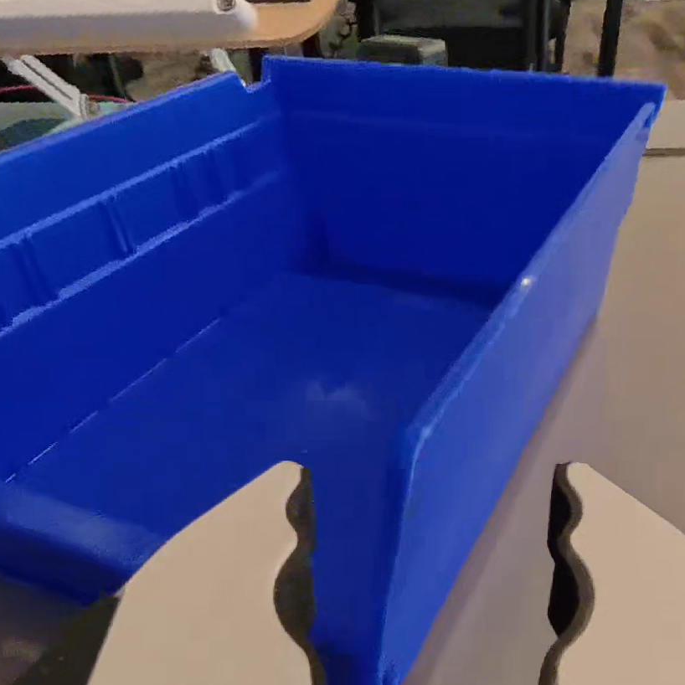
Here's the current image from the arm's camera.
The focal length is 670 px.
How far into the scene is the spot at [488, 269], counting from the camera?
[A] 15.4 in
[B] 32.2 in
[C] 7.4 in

[A]

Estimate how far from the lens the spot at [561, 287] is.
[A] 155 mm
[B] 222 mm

[B]

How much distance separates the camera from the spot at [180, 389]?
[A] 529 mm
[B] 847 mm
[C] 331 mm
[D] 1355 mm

[C]

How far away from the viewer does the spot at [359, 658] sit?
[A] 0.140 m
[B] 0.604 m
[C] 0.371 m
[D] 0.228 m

[A]

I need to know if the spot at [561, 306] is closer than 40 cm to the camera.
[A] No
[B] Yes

[B]

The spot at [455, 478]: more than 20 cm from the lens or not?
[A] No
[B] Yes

[A]

